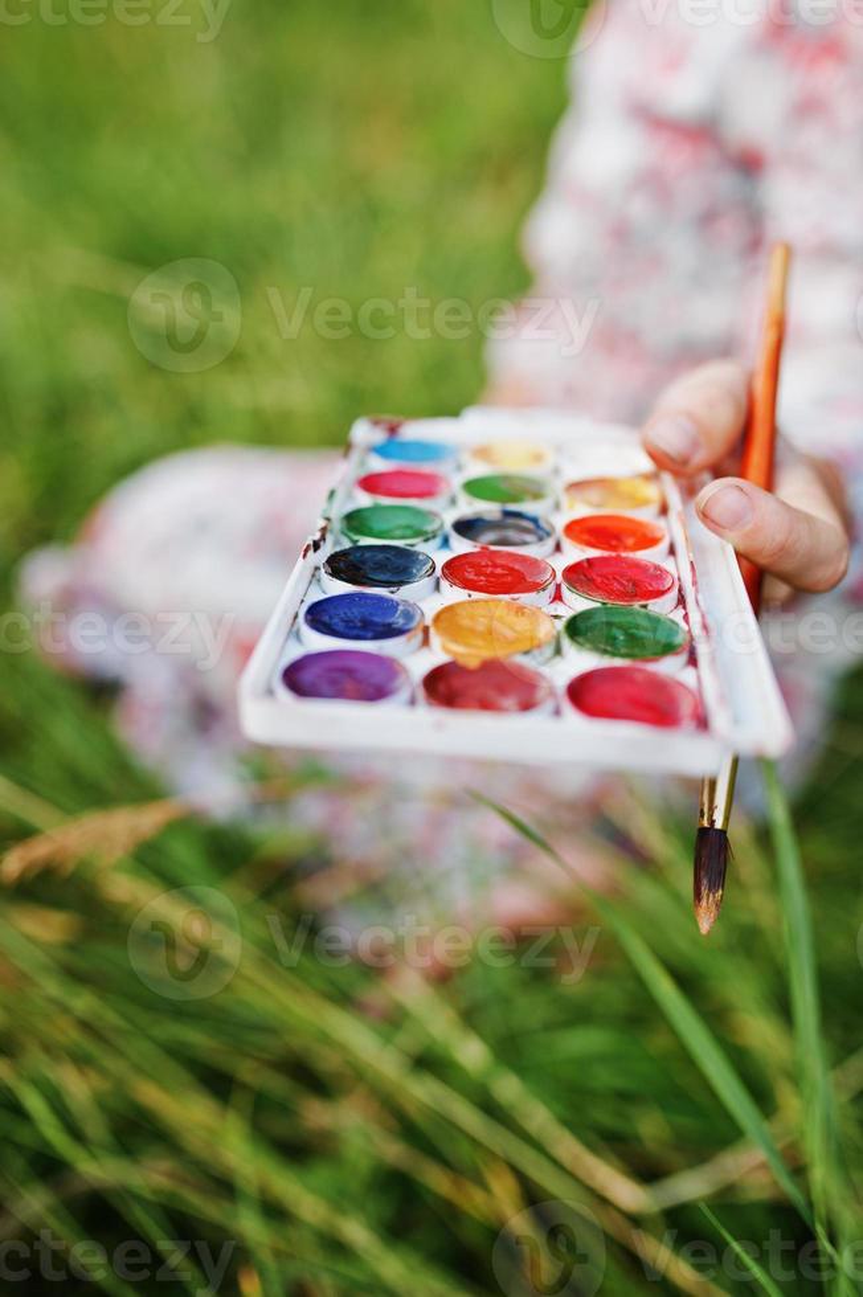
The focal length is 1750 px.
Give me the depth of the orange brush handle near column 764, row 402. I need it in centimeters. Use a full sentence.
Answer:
The depth of the orange brush handle near column 764, row 402 is 34.7 cm.
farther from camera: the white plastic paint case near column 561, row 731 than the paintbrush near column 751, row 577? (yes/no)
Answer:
no
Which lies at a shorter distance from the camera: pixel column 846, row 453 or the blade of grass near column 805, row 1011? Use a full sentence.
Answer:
Looking at pixel column 846, row 453 and the blade of grass near column 805, row 1011, what sits nearer the lens is the blade of grass near column 805, row 1011.
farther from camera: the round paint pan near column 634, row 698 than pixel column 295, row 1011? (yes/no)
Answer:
no
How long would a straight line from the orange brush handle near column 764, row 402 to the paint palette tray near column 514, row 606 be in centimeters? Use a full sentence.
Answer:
Taking depth into account, the orange brush handle near column 764, row 402 and the paint palette tray near column 514, row 606 are 7.0 cm apart.
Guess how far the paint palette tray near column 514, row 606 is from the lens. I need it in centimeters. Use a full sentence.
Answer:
In this image, the depth of the paint palette tray near column 514, row 606 is roughly 32.2 cm.
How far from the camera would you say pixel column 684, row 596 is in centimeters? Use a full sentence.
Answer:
Pixel column 684, row 596 lies at roughly 32.1 cm from the camera.
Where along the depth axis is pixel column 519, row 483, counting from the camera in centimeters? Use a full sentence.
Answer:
Pixel column 519, row 483 appears at a camera distance of 36.3 cm.
